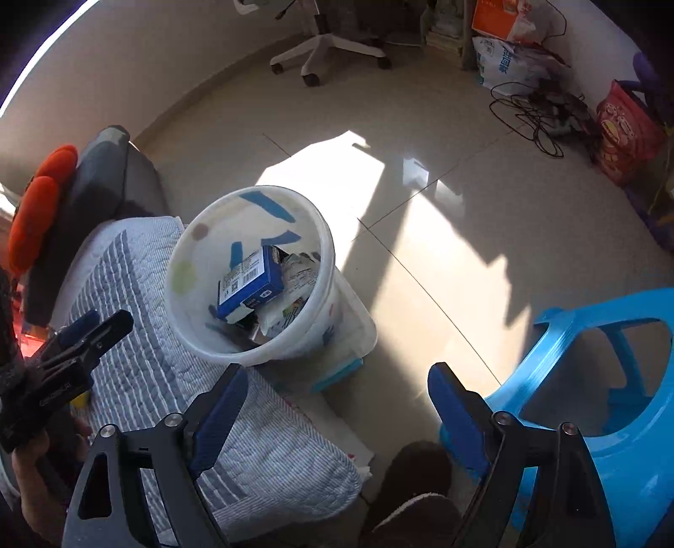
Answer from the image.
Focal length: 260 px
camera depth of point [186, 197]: 725 mm
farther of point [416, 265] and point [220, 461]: point [416, 265]
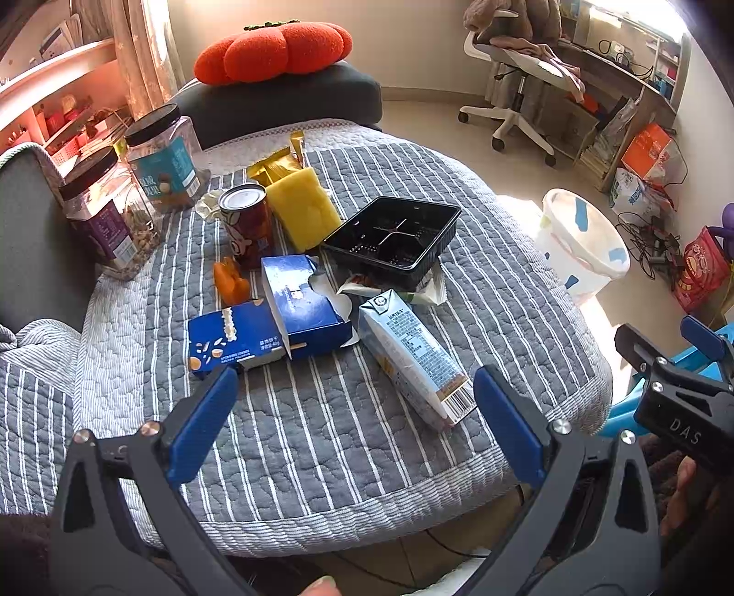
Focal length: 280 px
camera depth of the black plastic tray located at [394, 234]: 270 mm
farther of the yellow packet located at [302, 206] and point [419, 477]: the yellow packet located at [302, 206]
